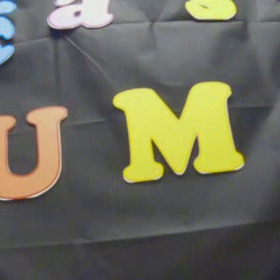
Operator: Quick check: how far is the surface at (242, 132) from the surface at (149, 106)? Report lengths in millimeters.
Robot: 290mm
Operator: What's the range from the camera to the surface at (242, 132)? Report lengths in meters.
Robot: 0.892m
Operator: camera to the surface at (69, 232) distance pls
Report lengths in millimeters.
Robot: 791mm
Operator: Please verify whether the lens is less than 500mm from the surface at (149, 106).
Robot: No
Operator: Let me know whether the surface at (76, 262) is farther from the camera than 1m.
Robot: No
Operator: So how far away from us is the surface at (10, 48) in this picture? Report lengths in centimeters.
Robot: 95.1cm
